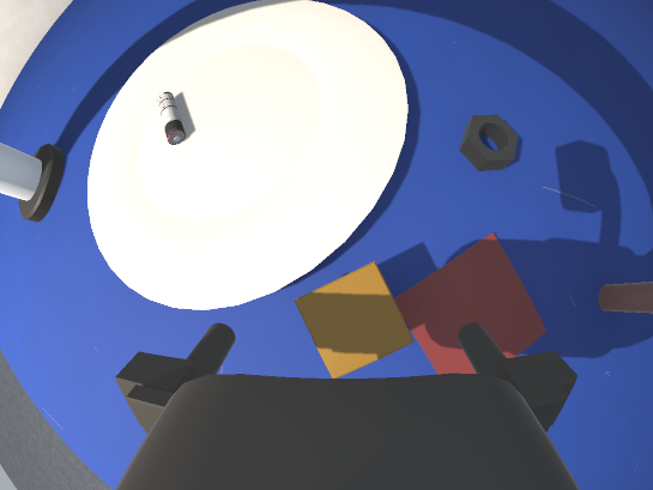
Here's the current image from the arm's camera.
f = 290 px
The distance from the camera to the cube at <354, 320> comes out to 0.122 metres.
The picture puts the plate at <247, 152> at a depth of 0.182 metres.
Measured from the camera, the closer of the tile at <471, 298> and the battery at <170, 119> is the tile.
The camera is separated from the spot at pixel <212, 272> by 0.164 metres.
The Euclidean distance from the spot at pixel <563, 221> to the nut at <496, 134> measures 0.074 metres.
